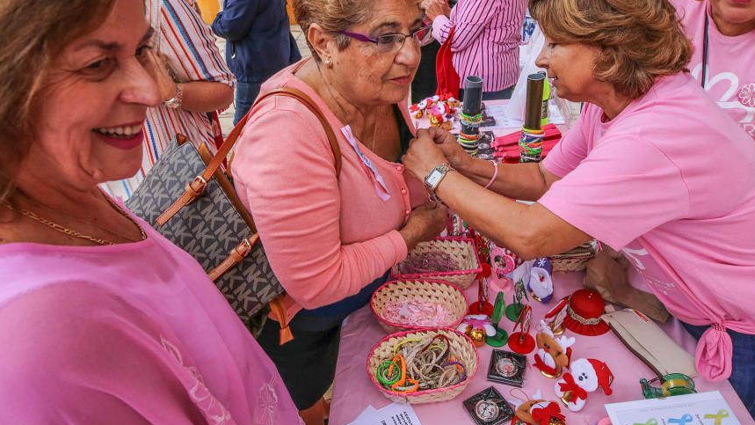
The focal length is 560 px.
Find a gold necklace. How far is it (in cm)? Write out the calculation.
Location: (72, 231)
Endpoints: (3, 203), (146, 233)
Span in pixels = sqrt((146 - 3)^2 + (233 - 203)^2) = 146 px
Physical span ≈ 16.4 cm
Distance from the camera = focal length * physical span / span in pixels = 560 * 16.4 / 146 = 62.9 cm
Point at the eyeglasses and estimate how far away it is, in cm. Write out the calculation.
Location: (391, 39)
Endpoints: (337, 32), (430, 34)
Span in pixels = sqrt((430 - 337)^2 + (34 - 32)^2) = 93 px
Physical span ≈ 17.7 cm
Distance from the camera = focal length * physical span / span in pixels = 560 * 17.7 / 93 = 106.6 cm
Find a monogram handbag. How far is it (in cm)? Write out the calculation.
Location: (217, 219)
Endpoints: (191, 142), (254, 333)
Span in pixels = sqrt((254 - 191)^2 + (333 - 142)^2) = 201 px
Physical span ≈ 37.5 cm
Distance from the camera = focal length * physical span / span in pixels = 560 * 37.5 / 201 = 104.5 cm
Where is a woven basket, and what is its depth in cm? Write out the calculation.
Location: (424, 395)
Endpoints: (366, 369), (478, 361)
Span in pixels = sqrt((478 - 366)^2 + (369 - 361)^2) = 112 px
Physical span ≈ 20.9 cm
Distance from the camera = focal length * physical span / span in pixels = 560 * 20.9 / 112 = 104.5 cm
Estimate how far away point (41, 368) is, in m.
0.54
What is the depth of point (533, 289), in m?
1.24
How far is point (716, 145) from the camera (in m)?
0.94
